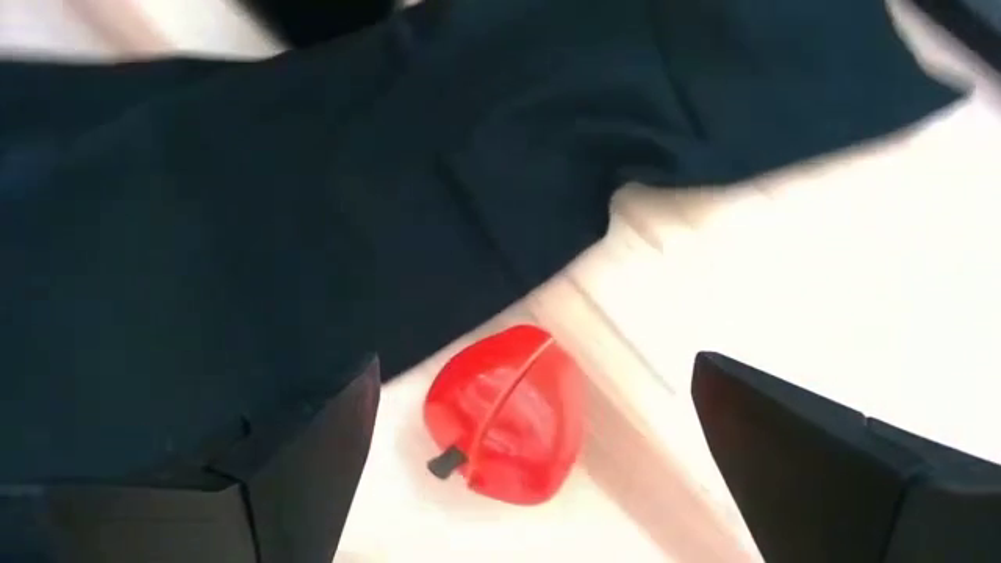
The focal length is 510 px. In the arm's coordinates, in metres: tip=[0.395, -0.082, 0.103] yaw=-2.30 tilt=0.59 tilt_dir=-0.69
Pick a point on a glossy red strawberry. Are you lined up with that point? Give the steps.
Glossy red strawberry: at (504, 413)
Spot straight below the gripper: (533, 381)
Gap right in the picture ≈ -0.010 m
Gap up in the picture ≈ -0.010 m
Picture right, in the arm's axes = (cos(yaw), sin(yaw)) = (cos(-2.30), sin(-2.30)) = (-0.666, -0.746)
Picture up, in the arm's axes = (-sin(yaw), cos(yaw)) = (0.746, -0.666)
Move = gap right × picture right + gap up × picture up = -0.010 × (-0.666, -0.746) + (-0.010) × (0.746, -0.666) = (-0.001, 0.014) m
Goal = tip + move = (0.395, -0.082) + (-0.001, 0.014) = (0.394, -0.068) m
Length of the move = √((-0.001)² + 0.014²) = 0.014 m
Lined up (within 0.02 m)? 0.014 < 0.02, so yes
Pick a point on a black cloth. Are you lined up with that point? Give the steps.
Black cloth: at (313, 235)
Spot straight below the gripper: (533, 381)
Gap right in the picture ≈ -0.094 m
Gap up in the picture ≈ 0.065 m
Picture right, in the arm's axes = (cos(yaw), sin(yaw)) = (cos(-2.30), sin(-2.30)) = (-0.666, -0.746)
Picture up, in the arm's axes = (-sin(yaw), cos(yaw)) = (0.746, -0.666)
Move = gap right × picture right + gap up × picture up = -0.094 × (-0.666, -0.746) + 0.065 × (0.746, -0.666) = (0.111, 0.027) m
Goal = tip + move = (0.395, -0.082) + (0.111, 0.027) = (0.506, -0.055) m
Length of the move = √(0.111² + 0.027²) = 0.114 m
Lined up (within 0.02 m)? 0.114 ≥ 0.02, so no
